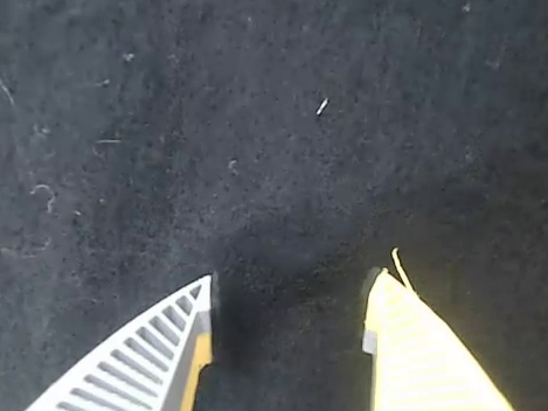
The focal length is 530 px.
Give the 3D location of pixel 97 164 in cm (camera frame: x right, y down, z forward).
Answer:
(-4.1, -1.0, 12.2)

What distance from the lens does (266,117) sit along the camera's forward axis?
0.125 metres

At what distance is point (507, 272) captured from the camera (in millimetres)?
130

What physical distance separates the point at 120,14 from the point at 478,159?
8.9 centimetres

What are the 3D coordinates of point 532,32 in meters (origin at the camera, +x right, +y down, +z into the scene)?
(0.060, -0.040, 0.127)

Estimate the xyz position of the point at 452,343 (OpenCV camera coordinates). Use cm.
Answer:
(3.3, 2.6, 10.1)

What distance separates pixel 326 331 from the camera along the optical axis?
128 mm

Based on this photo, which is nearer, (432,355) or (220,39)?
(432,355)

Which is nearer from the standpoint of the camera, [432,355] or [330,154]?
[432,355]

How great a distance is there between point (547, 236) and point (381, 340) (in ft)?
0.177

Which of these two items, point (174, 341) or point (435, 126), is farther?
point (435, 126)

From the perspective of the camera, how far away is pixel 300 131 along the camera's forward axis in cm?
12.6

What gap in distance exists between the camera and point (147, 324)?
0.103 metres

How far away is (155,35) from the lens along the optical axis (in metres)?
0.122

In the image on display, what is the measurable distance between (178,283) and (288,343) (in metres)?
0.030

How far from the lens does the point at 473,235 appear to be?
12.9 cm

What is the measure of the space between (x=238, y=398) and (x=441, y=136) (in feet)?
0.259

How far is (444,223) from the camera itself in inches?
5.06

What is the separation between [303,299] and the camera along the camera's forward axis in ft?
0.419

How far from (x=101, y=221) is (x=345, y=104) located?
6.3cm

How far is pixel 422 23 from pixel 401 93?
17 mm
